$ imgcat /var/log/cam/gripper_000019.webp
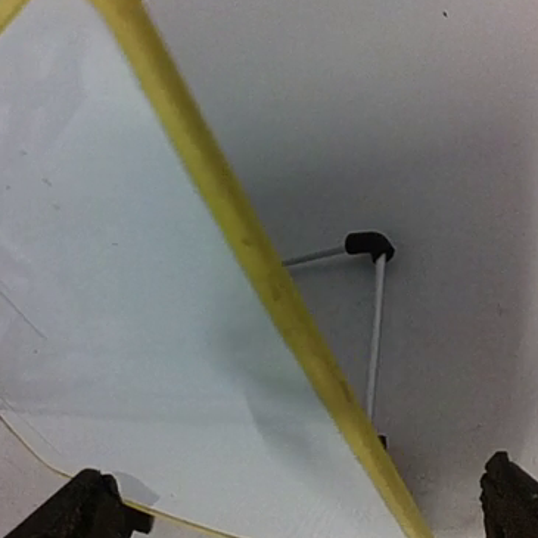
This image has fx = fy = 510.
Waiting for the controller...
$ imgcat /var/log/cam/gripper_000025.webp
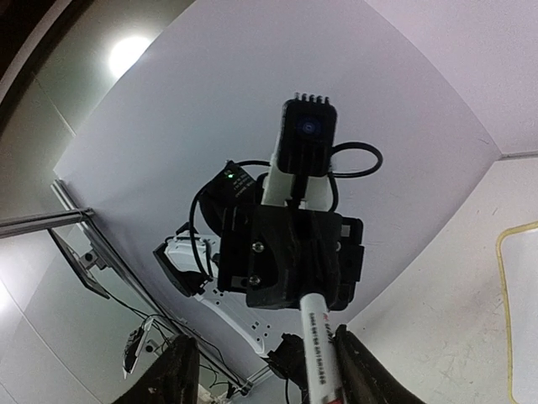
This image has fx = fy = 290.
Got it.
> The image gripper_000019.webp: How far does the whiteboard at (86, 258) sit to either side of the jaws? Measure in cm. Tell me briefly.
Should be 5.4cm left.
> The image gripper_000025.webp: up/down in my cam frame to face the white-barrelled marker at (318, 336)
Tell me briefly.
Up, in the camera frame.
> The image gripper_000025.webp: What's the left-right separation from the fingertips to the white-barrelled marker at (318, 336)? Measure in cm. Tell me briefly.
Approximately 1.6cm right.
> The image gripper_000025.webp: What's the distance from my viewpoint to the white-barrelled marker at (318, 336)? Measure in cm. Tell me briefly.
8.5cm.
